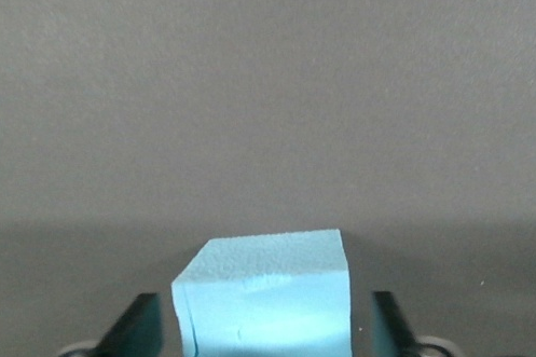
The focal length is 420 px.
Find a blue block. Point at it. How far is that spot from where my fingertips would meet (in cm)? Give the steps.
Where the fingertips would meet: pixel (267, 324), depth ≈ 16.4 cm
Blue block: pixel (262, 301), depth ≈ 14.3 cm
Forward = object depth − fingertip depth = 14.3 − 16.4 = -2.1 cm
Right of the fingertips ≈ 0.0 cm
Down from the fingertips ≈ -1.6 cm
Distance = √(forward² + right² + down²) = √((-2.1)² + 0.0² + (-1.6)²) = 2.6 cm
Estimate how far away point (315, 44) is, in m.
0.186
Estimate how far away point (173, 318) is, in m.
0.198
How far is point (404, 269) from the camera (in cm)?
19.3
